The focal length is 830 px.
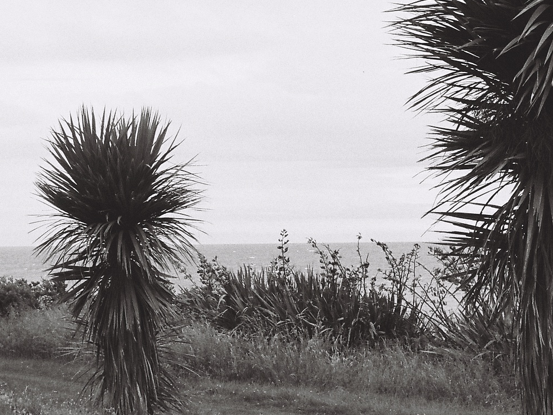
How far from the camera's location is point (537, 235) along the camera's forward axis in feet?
18.7

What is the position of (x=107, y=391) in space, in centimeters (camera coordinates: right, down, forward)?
(-186, 203, 931)

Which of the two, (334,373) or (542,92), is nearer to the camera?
(542,92)

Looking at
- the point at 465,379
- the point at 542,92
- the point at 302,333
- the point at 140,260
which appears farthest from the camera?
the point at 302,333

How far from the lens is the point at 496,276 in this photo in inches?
240

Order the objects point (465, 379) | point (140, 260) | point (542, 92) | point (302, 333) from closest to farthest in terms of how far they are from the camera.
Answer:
1. point (542, 92)
2. point (140, 260)
3. point (465, 379)
4. point (302, 333)

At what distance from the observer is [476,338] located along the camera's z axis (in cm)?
1243

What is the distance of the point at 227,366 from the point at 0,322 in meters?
7.60

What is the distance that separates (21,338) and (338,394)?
28.3ft

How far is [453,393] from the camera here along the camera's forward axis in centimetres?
1124

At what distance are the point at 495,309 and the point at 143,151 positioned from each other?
4.65 metres

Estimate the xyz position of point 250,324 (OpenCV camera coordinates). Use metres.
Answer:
(-0.47, 2.10, 15.11)

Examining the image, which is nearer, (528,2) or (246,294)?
(528,2)

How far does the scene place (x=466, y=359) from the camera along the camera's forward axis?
1209 cm

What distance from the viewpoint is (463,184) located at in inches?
239

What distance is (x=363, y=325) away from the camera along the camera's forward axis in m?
14.2

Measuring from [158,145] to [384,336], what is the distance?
6073mm

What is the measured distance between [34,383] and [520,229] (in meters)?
9.47

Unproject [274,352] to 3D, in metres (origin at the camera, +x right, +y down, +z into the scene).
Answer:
(-0.03, 2.34, 13.60)

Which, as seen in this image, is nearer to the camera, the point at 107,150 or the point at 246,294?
the point at 107,150

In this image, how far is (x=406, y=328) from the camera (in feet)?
45.9

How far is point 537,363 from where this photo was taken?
5768 millimetres

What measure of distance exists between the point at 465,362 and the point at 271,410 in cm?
306
